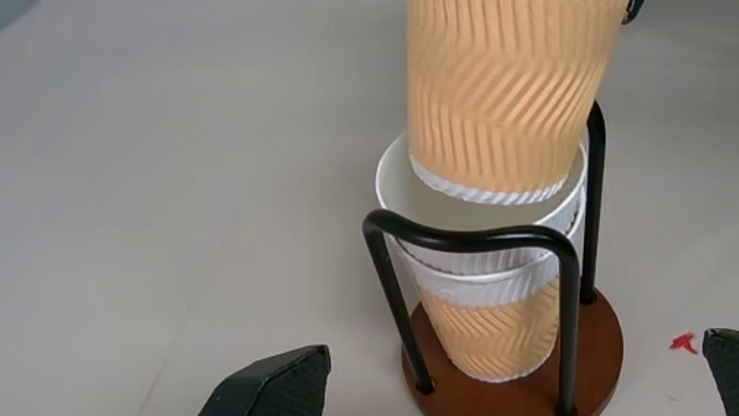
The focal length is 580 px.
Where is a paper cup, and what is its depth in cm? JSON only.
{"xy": [514, 12], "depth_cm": 13.3}
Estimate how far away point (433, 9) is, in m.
0.141
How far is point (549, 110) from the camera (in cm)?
15.2
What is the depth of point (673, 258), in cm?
29.3
